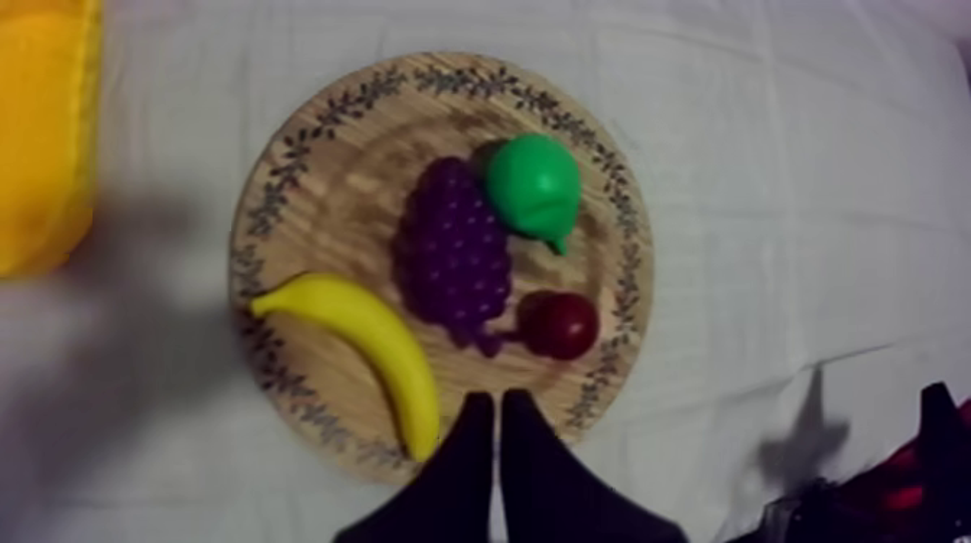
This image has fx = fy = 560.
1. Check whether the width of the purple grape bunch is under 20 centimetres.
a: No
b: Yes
b
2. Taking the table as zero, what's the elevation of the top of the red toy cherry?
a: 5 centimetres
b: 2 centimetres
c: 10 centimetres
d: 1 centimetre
a
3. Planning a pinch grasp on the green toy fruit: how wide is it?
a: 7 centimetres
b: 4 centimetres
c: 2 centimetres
a
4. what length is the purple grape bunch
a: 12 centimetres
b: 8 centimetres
a
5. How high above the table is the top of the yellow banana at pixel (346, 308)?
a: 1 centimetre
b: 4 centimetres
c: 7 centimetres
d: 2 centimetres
b
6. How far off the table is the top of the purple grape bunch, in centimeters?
5 centimetres.
